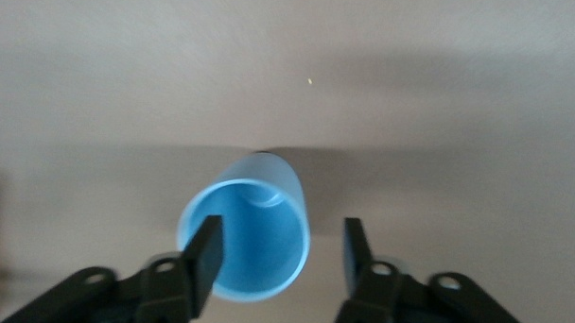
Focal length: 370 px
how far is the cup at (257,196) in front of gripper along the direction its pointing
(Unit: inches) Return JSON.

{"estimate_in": 5.7}

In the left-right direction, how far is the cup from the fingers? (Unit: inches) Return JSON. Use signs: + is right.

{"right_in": -1.2}

